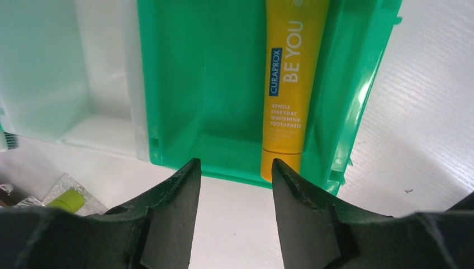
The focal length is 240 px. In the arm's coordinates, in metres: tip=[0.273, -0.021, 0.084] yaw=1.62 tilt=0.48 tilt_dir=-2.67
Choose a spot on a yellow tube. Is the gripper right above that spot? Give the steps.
Yellow tube: at (295, 16)
Spot straight below the gripper: (254, 117)
Gap right in the image ≈ 0.028 m
Gap up in the image ≈ 0.082 m
Image right, in the arm's axes = (cos(yaw), sin(yaw)) = (cos(1.62), sin(1.62)) = (-0.049, 0.999)
Image up, in the arm's axes = (-sin(yaw), cos(yaw)) = (-0.999, -0.049)
Move = gap right × image right + gap up × image up = 0.028 × (-0.049, 0.999) + 0.082 × (-0.999, -0.049) = (-0.083, 0.024) m
Target = tip + move = (0.273, -0.021) + (-0.083, 0.024) = (0.190, 0.003) m
Length of the move = √((-0.083)² + 0.024²) = 0.086 m
Lined up (within 0.02 m)? 0.086 ≥ 0.02, so no
